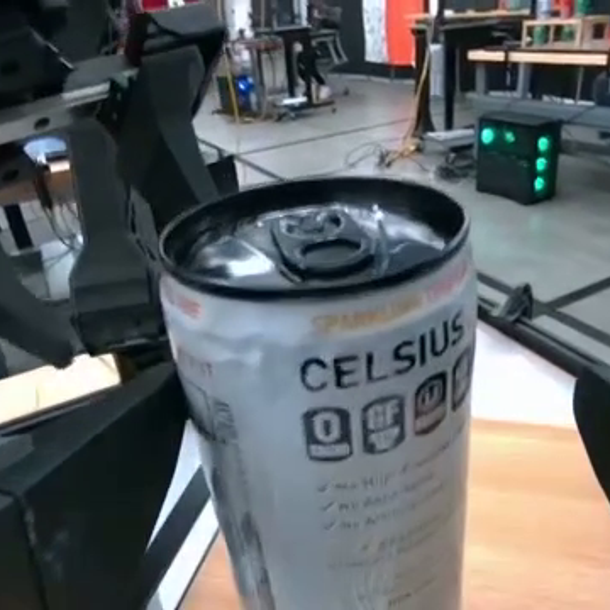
Q: Gripper needs to face the can. What's the shift across and up/down?
A: left: 12 mm, up: 18 mm
Q: How far from the camera would you say the can is?
A: around 78 mm
